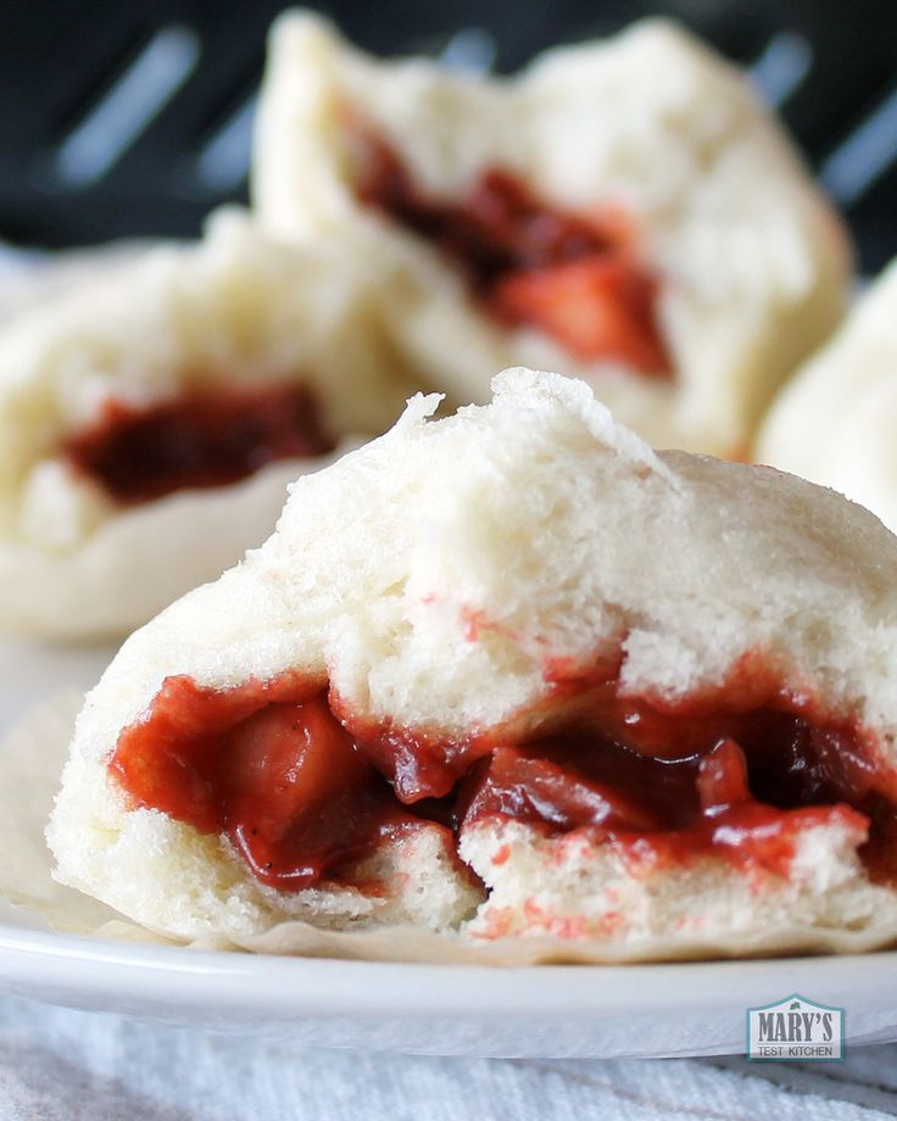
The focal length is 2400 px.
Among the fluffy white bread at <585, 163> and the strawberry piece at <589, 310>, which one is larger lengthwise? The fluffy white bread
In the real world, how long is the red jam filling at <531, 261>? ~0.046 meters
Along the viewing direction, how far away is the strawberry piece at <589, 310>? ~0.293 meters
